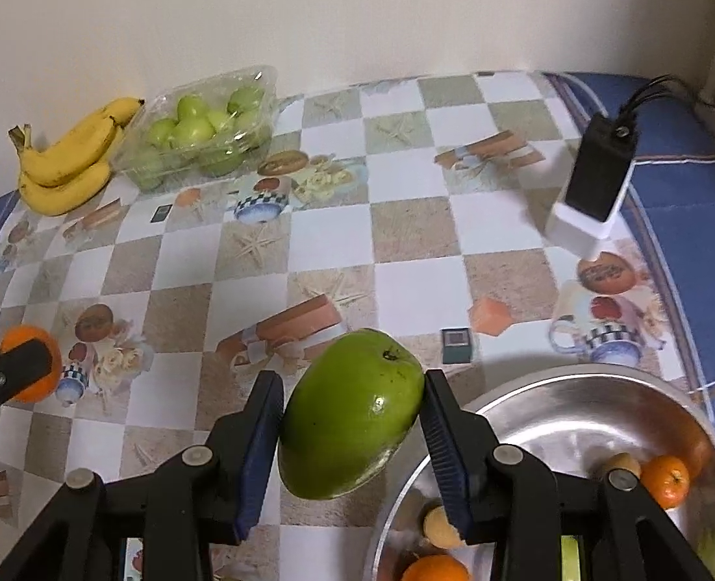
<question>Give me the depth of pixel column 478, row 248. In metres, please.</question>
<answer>~0.292 metres</answer>
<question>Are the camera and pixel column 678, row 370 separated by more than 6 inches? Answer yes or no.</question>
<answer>yes</answer>
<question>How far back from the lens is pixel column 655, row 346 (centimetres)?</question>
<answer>~22.6 centimetres</answer>
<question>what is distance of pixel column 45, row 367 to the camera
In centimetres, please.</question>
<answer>~14.5 centimetres</answer>
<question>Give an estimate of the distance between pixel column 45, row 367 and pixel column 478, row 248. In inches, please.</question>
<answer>~11.4 inches</answer>
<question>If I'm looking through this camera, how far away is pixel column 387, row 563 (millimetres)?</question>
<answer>~174 millimetres</answer>
